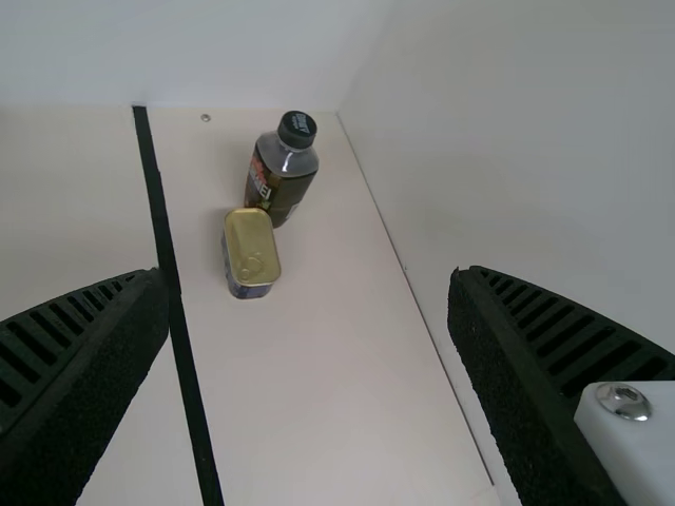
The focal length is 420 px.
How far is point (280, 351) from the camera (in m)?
0.48
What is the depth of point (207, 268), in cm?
49.5
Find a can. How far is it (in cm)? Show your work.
Position in the image: (249, 247)
Edge pixels: (244, 209), (256, 297)
Size in pixels = √((256 - 244)² + (297 - 209)²) = 89 px
True size ≈ 10.6 cm
Depth = focal length · true size / size in pixels = 420 · 10.6 / 89 = 50.0 cm
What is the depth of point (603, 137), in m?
0.34
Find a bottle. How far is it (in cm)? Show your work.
Position in the image: (285, 162)
Edge pixels: (255, 151), (310, 181)
Size in pixels = √((310 - 255)² + (181 - 151)²) = 63 px
True size ≈ 7.0 cm
Depth = focal length · true size / size in pixels = 420 · 7.0 / 63 = 46.7 cm
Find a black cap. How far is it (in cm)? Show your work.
Position in the image: (296, 131)
Edge pixels: (279, 123), (315, 136)
Size in pixels = √((315 - 279)² + (136 - 123)²) = 38 px
True size ≈ 3.9 cm
Depth = focal length · true size / size in pixels = 420 · 3.9 / 38 = 43.1 cm
